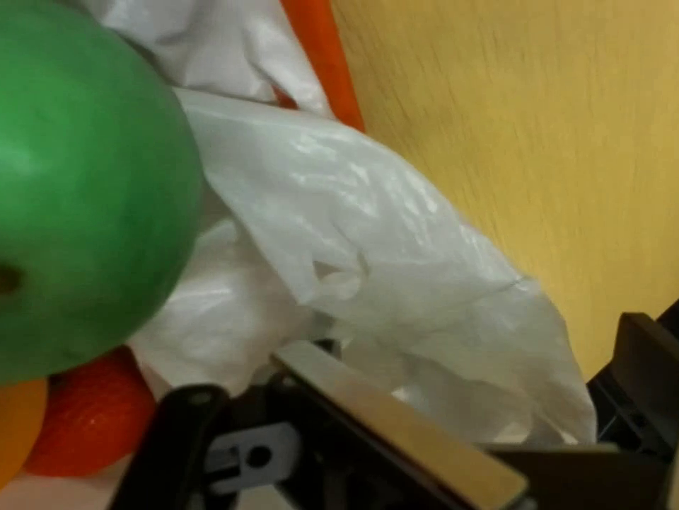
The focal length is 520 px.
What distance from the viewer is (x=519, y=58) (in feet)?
0.751

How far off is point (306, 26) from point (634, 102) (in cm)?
23.4

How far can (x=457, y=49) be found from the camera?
210 millimetres

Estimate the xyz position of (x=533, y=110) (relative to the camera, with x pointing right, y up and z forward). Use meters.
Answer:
(0.097, 0.072, 0.252)

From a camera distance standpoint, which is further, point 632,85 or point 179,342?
point 632,85

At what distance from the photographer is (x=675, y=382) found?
0.405ft

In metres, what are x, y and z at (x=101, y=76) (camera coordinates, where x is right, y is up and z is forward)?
(-0.044, 0.033, 0.100)

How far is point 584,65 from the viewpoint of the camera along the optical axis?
25.2 cm

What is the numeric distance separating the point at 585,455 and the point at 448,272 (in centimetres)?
7.8

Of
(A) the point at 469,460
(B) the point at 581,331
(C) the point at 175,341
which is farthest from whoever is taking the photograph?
(B) the point at 581,331

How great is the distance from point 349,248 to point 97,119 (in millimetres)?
79

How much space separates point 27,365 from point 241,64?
3.50 inches

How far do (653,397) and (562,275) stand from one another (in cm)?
24.0

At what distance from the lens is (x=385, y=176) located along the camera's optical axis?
0.149 meters

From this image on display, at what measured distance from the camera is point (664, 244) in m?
0.422

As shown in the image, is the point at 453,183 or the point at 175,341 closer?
the point at 175,341

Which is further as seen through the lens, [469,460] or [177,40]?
[177,40]

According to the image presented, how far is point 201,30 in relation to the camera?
0.445 ft

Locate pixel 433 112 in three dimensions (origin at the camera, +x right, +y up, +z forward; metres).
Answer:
(0.041, 0.062, 0.222)

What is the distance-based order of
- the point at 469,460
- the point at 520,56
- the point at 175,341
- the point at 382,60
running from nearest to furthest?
the point at 469,460
the point at 175,341
the point at 382,60
the point at 520,56

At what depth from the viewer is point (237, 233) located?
0.162m

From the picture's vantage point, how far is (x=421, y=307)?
6.56 inches

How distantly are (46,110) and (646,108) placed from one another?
317mm
